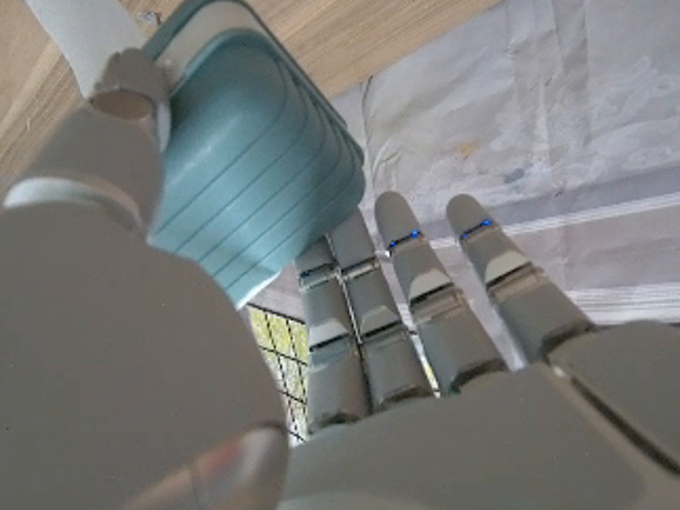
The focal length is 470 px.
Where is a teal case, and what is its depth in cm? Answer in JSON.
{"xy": [262, 157], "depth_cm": 12.2}
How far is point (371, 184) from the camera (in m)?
0.594
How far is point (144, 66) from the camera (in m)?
0.106
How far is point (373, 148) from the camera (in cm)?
58.5
